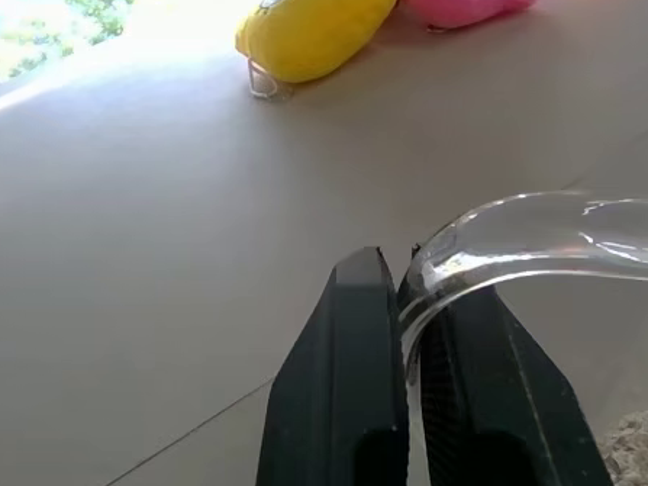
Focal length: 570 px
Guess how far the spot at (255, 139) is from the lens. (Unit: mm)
298 mm
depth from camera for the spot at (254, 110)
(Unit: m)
0.321 m
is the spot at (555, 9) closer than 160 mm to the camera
No
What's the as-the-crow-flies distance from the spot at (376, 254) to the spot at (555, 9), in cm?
32.9 cm
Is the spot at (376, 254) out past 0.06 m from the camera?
Yes
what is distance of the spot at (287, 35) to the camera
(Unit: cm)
31.5 cm
